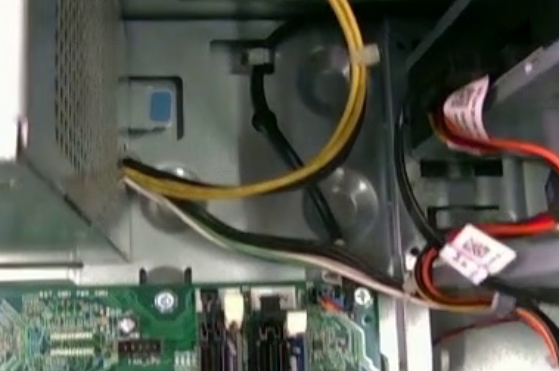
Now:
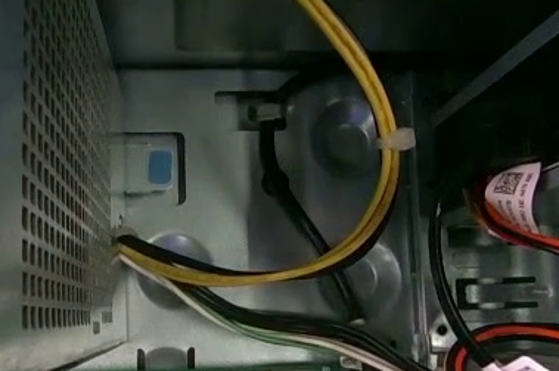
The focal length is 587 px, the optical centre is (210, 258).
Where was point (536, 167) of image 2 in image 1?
[485, 80]
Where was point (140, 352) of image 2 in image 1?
[142, 271]
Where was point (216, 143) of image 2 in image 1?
[211, 86]
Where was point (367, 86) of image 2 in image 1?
[338, 8]
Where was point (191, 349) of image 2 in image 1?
[188, 269]
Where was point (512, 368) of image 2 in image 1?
[460, 242]
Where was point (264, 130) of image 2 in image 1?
[255, 73]
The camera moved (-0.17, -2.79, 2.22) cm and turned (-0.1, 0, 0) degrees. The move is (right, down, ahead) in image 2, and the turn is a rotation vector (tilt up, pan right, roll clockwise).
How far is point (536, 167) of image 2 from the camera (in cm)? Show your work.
Same point in image 1: (485, 80)
Lens distortion: small
With the camera's turn undone = (485, 80) rotated by (0.1, 0, 0) degrees = (485, 79)
Disparity in y = 79 - 167 = -88 px
Pixels from centre = 79 - 258 = -179 px
Depth = (focal length · move down - pixels from centre · move ahead) / disparity = (587 · (-2.79) - (-179) · 2.22) / (-88) = (-1637.73 - (-397.38)) / (-88) = -1240.35 / (-88) = 14.1 cm
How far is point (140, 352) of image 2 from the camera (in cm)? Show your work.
Same point in image 1: (142, 271)
Lens distortion: small
With the camera's turn undone = (142, 271) rotated by (0.1, 0, 0) degrees = (142, 270)
Disparity in y = 270 - 352 = -82 px
Pixels from centre = 270 - 258 = 12 px
Depth = (focal length · move down - pixels from centre · move ahead) / disparity = (587 · (-2.79) - 12 · 2.22) / (-82) = (-1637.73 - 26.64) / (-82) = -1664.37 / (-82) = 20.3 cm
